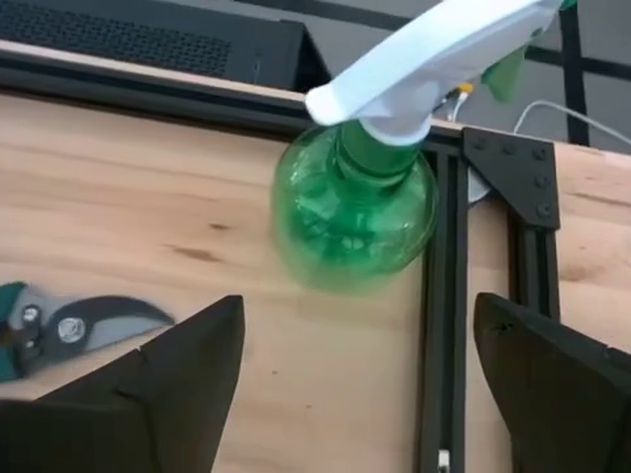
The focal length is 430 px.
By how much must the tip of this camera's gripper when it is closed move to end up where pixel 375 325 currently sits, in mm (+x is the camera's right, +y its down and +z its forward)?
(22, 31, 133)

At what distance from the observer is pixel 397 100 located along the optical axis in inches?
5.29

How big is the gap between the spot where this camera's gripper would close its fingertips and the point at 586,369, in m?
0.052

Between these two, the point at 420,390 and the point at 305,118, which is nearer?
the point at 420,390

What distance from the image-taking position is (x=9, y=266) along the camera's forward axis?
0.235 metres

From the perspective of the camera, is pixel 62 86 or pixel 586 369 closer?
pixel 586 369

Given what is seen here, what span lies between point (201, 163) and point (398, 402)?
0.183 meters

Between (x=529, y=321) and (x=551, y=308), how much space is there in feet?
0.572

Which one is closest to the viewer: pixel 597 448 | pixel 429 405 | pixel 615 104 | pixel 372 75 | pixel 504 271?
pixel 597 448

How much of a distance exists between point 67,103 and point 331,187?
0.636 feet

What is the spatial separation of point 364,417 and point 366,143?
0.479 ft

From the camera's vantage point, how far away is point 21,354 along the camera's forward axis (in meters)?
0.210

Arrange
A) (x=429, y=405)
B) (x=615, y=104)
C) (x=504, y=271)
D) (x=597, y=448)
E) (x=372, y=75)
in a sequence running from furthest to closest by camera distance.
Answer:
(x=615, y=104) > (x=504, y=271) > (x=429, y=405) > (x=372, y=75) > (x=597, y=448)

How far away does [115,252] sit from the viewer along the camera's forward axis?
9.55 inches

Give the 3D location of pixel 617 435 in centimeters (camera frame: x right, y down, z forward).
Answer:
(4.5, 2.9, 6.2)

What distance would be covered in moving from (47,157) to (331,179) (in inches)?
7.24

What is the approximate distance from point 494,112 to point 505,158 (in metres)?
1.212

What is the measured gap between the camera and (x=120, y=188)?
257 millimetres

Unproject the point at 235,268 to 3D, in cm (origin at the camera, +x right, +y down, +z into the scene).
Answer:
(-4.6, 1.9, 24.6)

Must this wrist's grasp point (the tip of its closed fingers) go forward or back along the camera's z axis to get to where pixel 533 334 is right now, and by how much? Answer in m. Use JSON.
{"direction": "back", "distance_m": 0.027}

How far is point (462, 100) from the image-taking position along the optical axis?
132.7 centimetres

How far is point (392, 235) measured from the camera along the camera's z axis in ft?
0.666

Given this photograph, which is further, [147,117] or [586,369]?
[147,117]

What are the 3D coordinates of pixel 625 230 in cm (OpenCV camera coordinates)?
(20.6, -0.4, 27.9)

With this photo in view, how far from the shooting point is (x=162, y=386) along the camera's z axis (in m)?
0.062

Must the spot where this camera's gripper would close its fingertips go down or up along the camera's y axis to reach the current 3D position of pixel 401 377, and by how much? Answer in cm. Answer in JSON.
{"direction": "down", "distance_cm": 5.9}

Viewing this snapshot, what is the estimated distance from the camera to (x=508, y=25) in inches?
4.83
